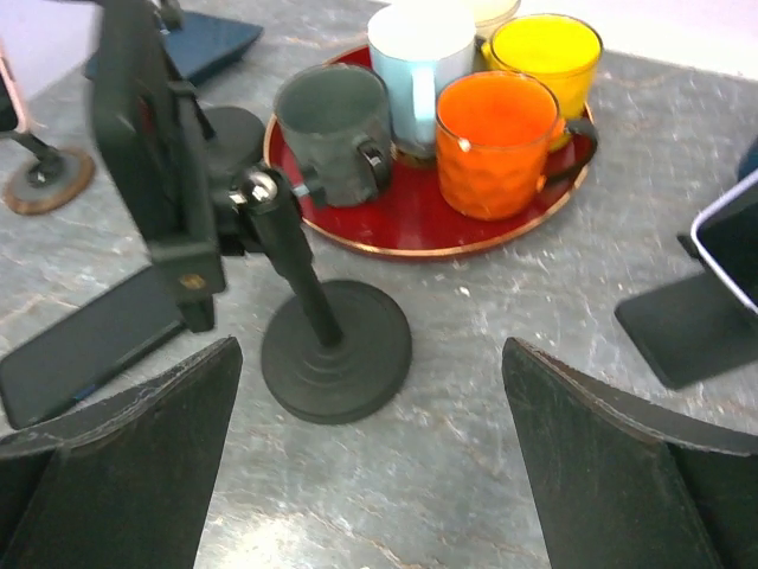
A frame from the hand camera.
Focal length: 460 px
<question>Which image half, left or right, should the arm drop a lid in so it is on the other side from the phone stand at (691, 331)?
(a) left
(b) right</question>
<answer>a</answer>
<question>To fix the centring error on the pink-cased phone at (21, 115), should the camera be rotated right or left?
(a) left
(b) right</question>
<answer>a</answer>
